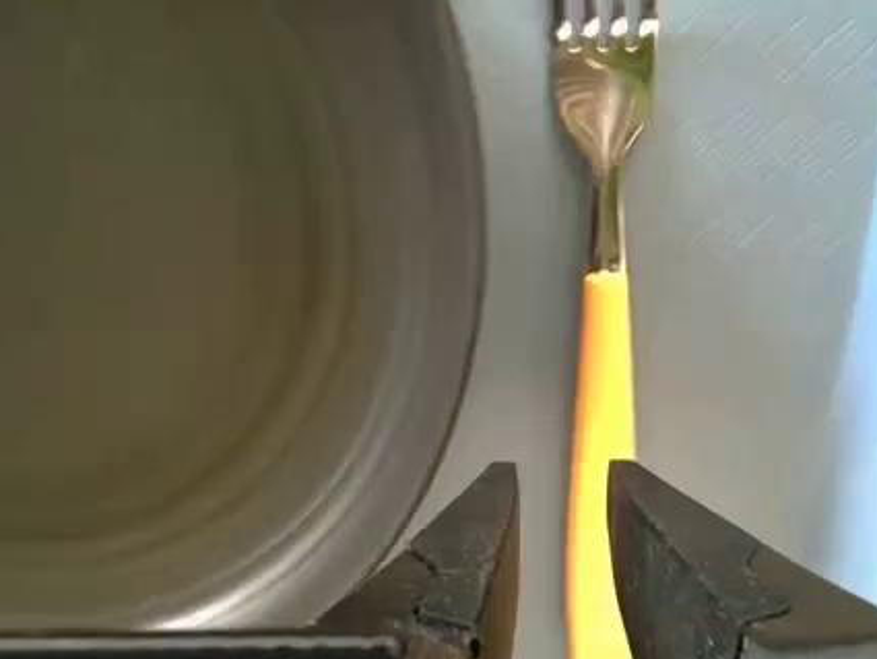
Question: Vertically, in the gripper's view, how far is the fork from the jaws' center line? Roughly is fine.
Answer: Up 75 millimeters

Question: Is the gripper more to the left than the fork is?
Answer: Yes

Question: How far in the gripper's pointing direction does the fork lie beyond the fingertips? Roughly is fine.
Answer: 74 millimeters

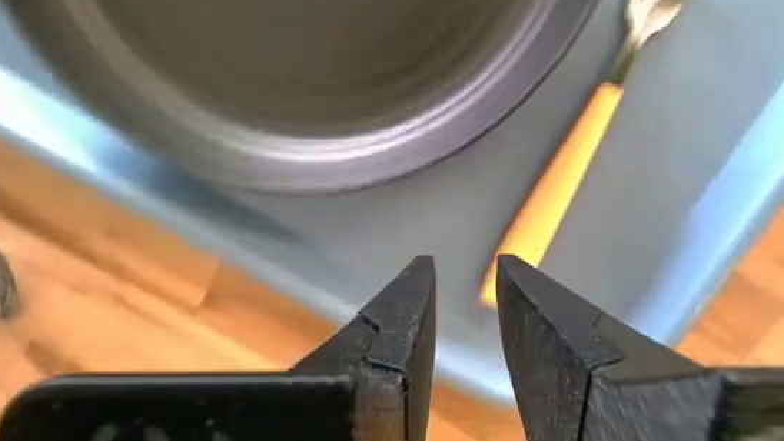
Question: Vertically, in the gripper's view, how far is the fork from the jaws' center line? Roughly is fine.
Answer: Up 63 millimeters

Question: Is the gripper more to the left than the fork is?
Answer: Yes

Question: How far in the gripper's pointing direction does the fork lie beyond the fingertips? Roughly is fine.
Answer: 121 millimeters

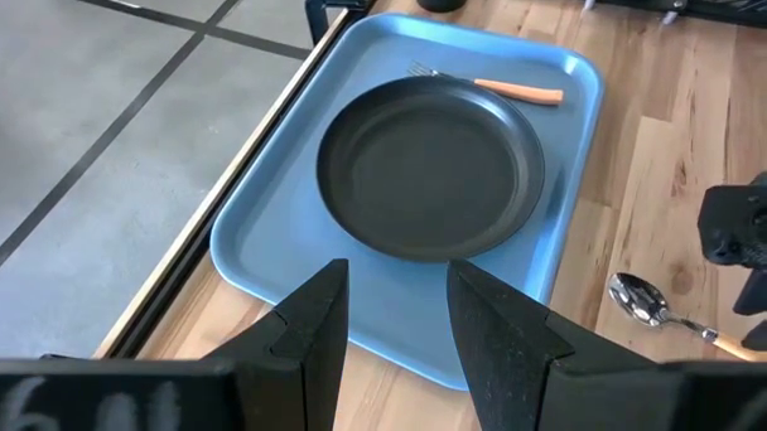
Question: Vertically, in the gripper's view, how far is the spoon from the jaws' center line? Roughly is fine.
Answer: Down 160 millimeters

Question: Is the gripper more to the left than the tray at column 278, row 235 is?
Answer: No

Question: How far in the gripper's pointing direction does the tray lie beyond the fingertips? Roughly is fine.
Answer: 339 millimeters

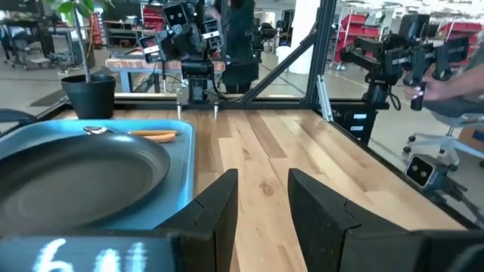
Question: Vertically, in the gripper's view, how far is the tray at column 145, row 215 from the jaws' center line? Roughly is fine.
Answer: Down 153 millimeters

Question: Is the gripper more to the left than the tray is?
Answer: No

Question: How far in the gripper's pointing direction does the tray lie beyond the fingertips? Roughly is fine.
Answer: 175 millimeters

